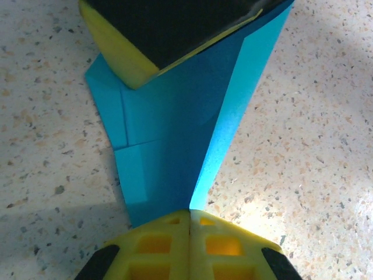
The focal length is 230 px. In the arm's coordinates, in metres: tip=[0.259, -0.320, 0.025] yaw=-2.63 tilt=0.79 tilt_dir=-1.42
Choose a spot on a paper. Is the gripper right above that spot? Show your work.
Paper: pixel (169, 146)
Going straight down, the gripper lands at: (180, 220)
Offset right in the image ≈ -0.008 m
Offset up in the image ≈ 0.033 m
Image right, in the arm's axes = (cos(yaw), sin(yaw)) = (cos(-2.63), sin(-2.63)) = (-0.872, -0.490)
Image up, in the arm's axes = (-sin(yaw), cos(yaw)) = (0.490, -0.872)
Move = offset right × image right + offset up × image up = -0.008 × (-0.872, -0.490) + 0.033 × (0.490, -0.872) = (0.023, -0.025) m
Goal = tip + move = (0.259, -0.320) + (0.023, -0.025) = (0.282, -0.345) m
Length of the move = √(0.023² + (-0.025)²) = 0.034 m
Lined up (within 0.02 m)? 0.034 ≥ 0.02, so no
